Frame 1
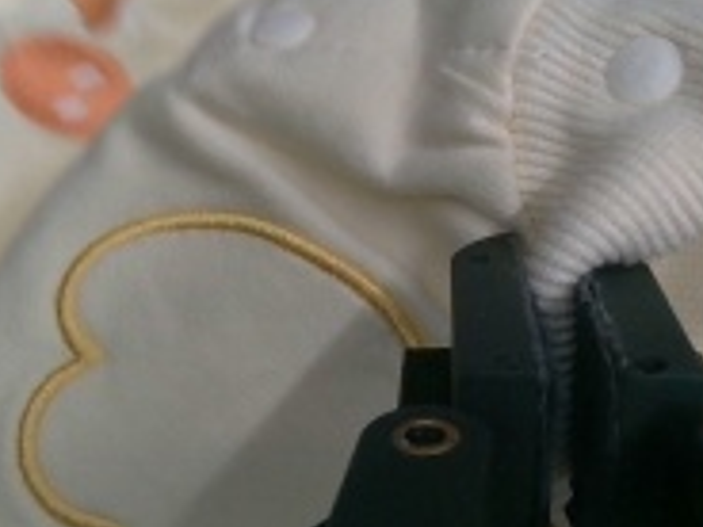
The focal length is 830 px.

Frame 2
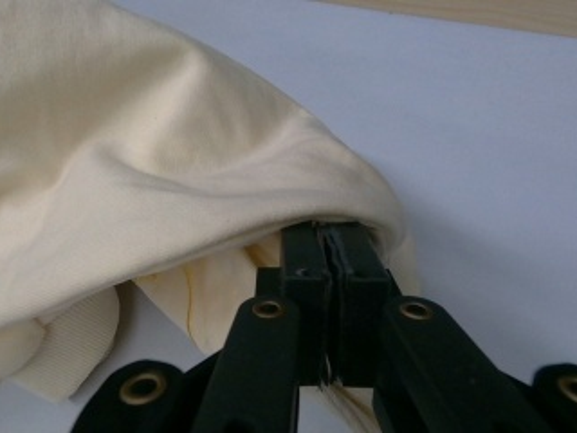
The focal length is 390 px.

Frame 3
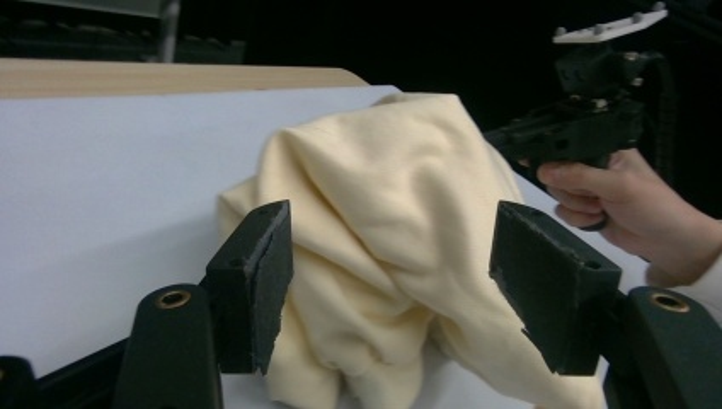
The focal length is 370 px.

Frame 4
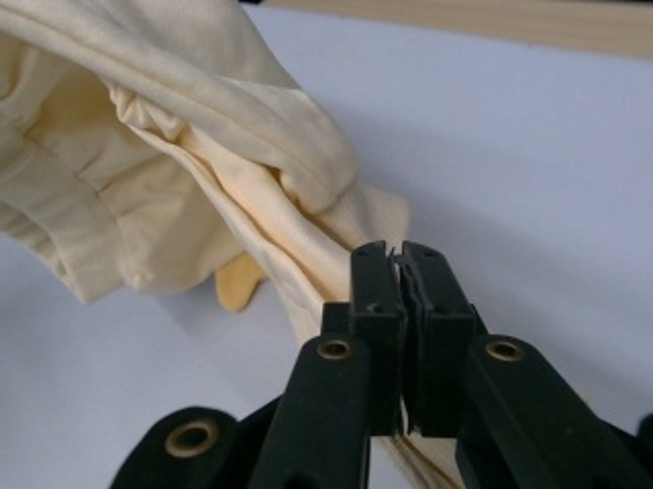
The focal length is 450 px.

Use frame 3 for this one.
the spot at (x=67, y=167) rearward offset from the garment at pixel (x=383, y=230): 7.5 centimeters
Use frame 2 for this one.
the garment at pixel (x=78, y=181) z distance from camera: 14.6 centimeters
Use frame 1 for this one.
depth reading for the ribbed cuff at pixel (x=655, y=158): 12.0 centimeters
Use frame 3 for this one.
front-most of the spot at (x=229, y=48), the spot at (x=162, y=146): The spot at (x=162, y=146)
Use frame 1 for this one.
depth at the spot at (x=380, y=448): 7.2 centimeters
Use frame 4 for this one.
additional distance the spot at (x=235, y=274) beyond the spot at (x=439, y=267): 16.9 centimeters
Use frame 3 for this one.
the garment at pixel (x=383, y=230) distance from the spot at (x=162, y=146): 21.0 centimeters
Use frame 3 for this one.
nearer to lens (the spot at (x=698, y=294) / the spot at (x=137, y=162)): The spot at (x=137, y=162)
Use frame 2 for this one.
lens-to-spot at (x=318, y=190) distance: 10.6 centimeters
